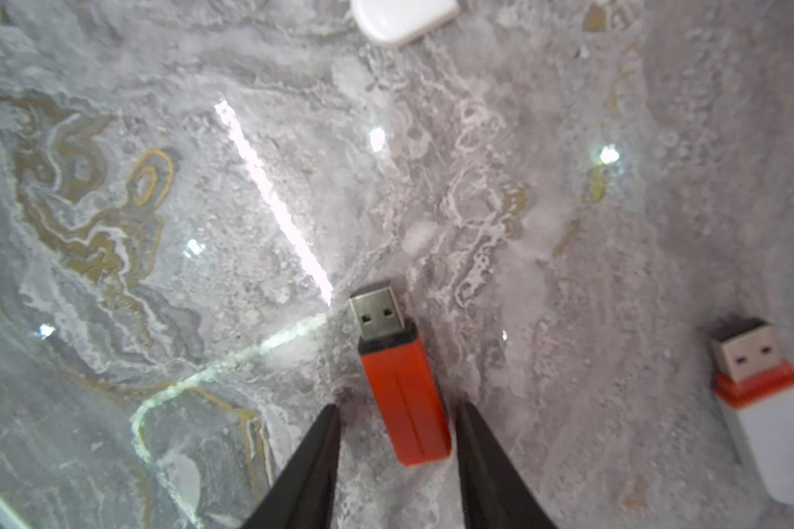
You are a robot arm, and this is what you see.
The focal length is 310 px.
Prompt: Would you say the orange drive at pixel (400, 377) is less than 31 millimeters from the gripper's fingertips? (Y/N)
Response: Y

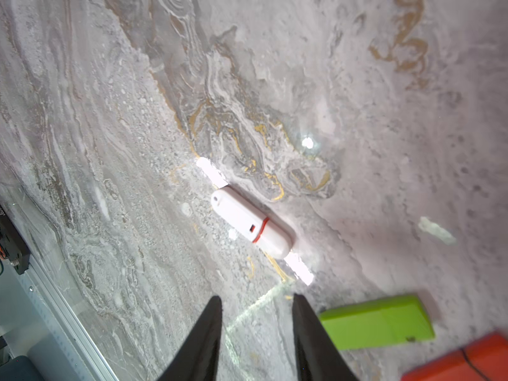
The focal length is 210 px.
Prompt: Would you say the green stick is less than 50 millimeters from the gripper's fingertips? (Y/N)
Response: N

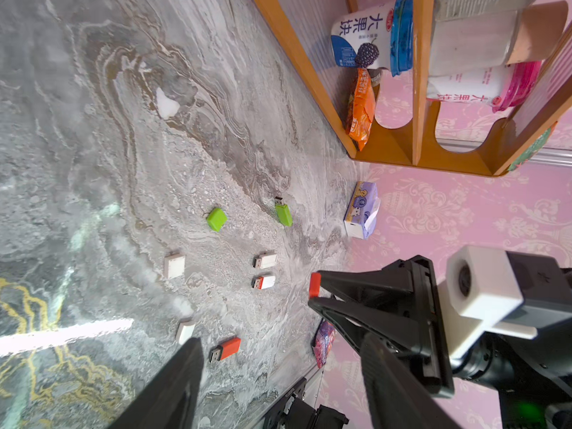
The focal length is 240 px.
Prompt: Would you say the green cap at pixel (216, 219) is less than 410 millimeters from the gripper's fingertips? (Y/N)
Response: Y

